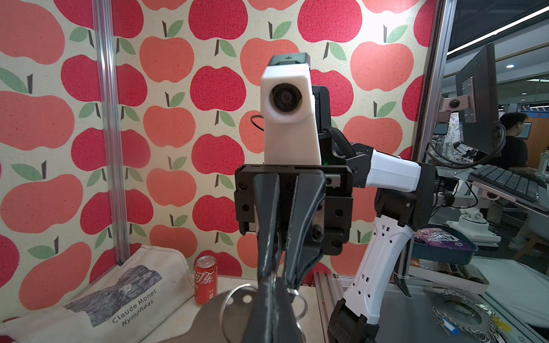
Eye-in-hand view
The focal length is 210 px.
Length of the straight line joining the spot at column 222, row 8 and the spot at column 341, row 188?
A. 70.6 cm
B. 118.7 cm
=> A. 70.6 cm
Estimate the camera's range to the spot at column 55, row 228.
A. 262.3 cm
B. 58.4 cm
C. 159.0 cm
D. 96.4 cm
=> B. 58.4 cm
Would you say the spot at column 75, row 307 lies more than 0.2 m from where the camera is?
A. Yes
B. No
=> A. Yes
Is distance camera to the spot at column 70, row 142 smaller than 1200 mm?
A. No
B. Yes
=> B. Yes
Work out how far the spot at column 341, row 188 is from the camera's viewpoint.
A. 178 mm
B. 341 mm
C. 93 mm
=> A. 178 mm
